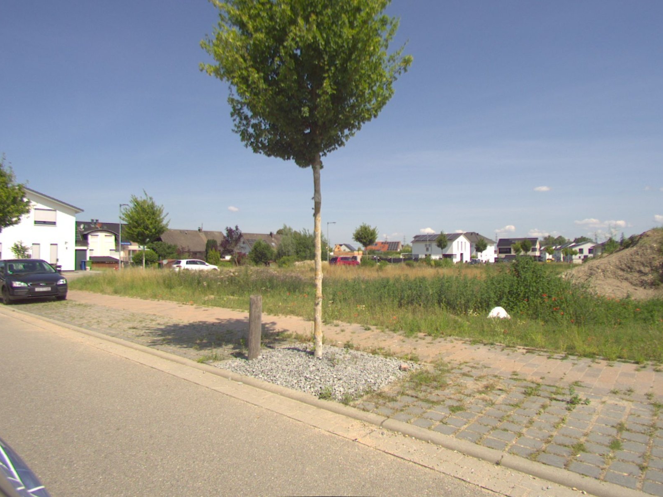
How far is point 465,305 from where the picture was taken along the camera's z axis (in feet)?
29.6

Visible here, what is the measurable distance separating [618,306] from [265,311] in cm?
787

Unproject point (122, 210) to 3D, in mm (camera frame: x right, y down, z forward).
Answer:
(-16002, -2859, 31631)

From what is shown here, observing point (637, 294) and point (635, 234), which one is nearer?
point (637, 294)

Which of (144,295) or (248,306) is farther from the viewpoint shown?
(144,295)

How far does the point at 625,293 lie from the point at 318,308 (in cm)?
718

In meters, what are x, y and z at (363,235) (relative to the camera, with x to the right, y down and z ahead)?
(4.15, -1.59, 53.71)

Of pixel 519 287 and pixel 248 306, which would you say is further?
pixel 248 306

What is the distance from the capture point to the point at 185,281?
18.3 m

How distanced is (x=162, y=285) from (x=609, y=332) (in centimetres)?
1745

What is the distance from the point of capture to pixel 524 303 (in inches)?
322

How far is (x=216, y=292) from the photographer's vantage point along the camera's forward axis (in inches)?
610

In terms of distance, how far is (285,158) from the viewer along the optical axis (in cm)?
552

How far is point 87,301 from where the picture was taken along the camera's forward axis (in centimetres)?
1437

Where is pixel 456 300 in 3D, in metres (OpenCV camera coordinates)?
(2.80, 1.13, 9.29)

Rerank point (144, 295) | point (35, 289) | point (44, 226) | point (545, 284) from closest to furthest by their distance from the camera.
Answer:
point (545, 284)
point (35, 289)
point (144, 295)
point (44, 226)

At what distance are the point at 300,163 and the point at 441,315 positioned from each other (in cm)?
489

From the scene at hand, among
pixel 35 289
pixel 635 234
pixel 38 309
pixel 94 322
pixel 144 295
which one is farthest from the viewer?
pixel 144 295

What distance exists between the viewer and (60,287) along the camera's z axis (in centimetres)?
1407

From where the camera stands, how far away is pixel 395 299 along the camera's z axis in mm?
10515

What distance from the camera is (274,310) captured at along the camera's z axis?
10211mm

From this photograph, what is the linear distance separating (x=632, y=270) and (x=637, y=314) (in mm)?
2187

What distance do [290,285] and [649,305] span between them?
34.4ft
